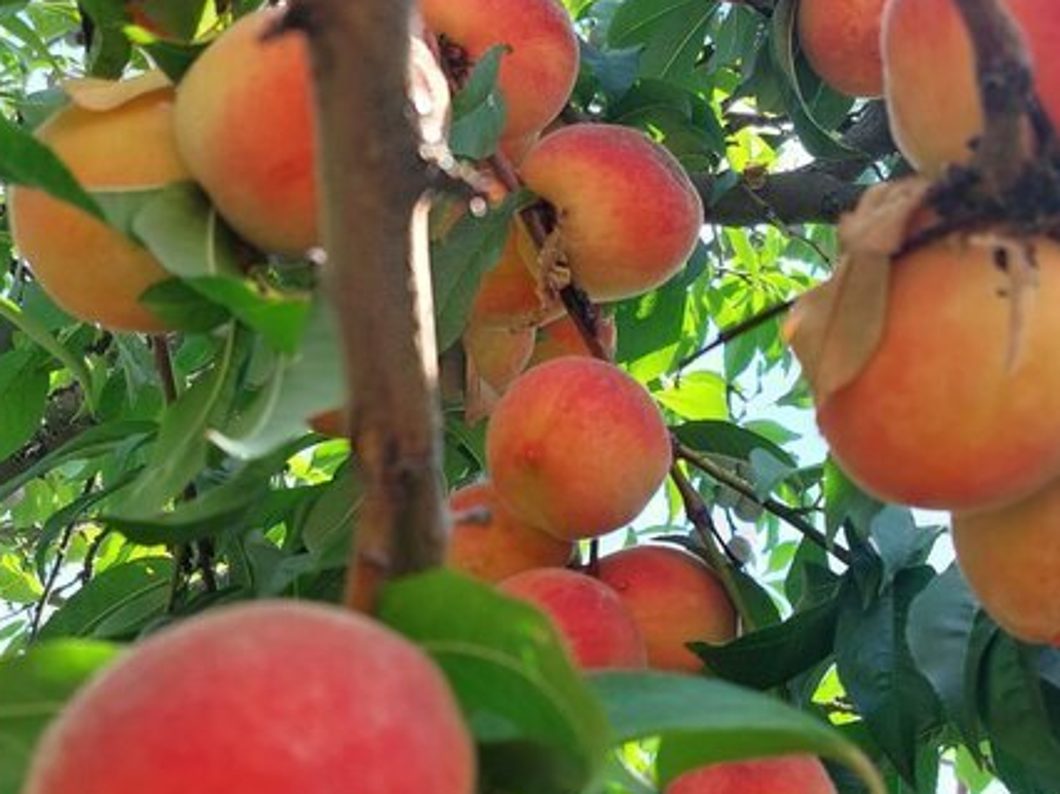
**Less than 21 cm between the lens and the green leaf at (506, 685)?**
Nope

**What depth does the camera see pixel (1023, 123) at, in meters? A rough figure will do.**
0.48 m

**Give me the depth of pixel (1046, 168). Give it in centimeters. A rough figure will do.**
49 cm

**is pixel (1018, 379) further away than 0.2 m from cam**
Yep

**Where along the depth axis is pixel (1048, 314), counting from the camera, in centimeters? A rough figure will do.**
48 cm

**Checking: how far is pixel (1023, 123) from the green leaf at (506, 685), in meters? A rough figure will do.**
0.16 m

